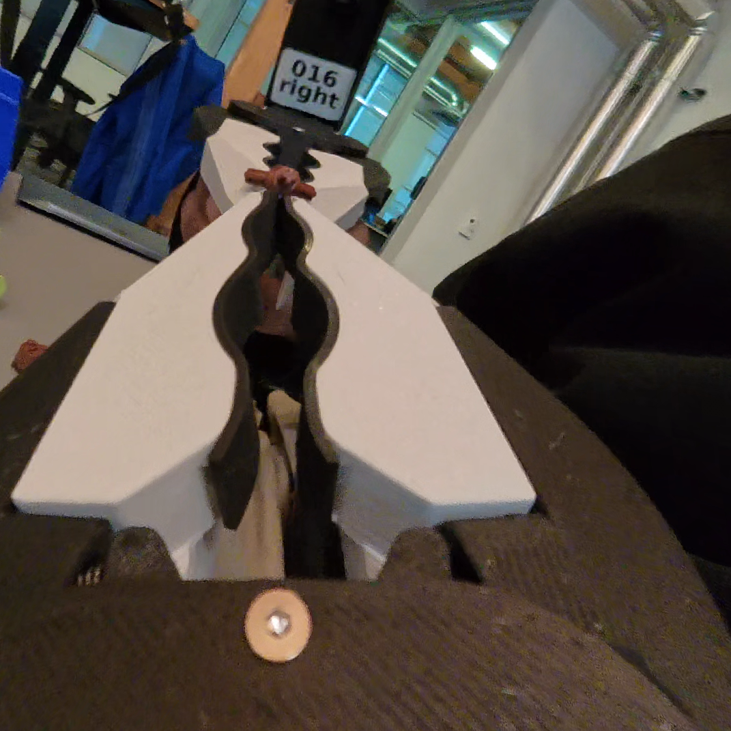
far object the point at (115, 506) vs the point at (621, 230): point at (621, 230)
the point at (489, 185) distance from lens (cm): 325.2
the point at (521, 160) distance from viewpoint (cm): 324.2
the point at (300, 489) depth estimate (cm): 37.4
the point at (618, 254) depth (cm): 29.9
